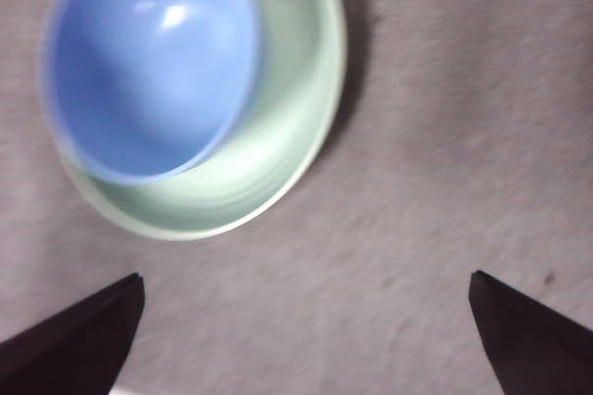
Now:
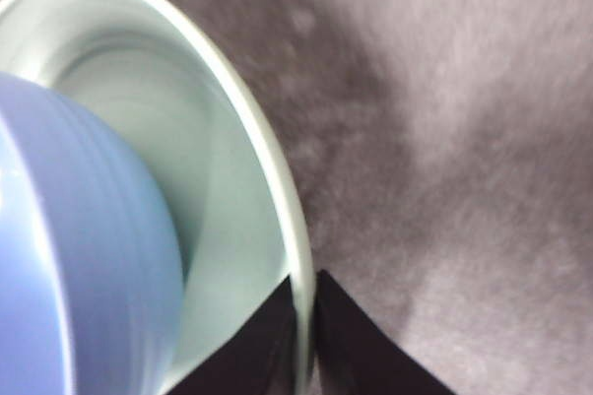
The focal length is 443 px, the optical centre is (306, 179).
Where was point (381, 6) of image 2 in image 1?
out of view
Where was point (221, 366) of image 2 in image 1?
on the gripper
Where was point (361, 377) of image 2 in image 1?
on the gripper
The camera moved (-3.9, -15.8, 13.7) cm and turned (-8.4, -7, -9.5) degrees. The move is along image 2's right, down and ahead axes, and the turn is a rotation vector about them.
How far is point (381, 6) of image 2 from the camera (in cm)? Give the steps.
In image 1: out of view, so can't triangulate
Depth by eye ≈ 13.5 cm
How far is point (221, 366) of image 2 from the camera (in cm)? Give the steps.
In image 1: it moves with the camera, so can't triangulate
Depth by eye ≈ 7.7 cm
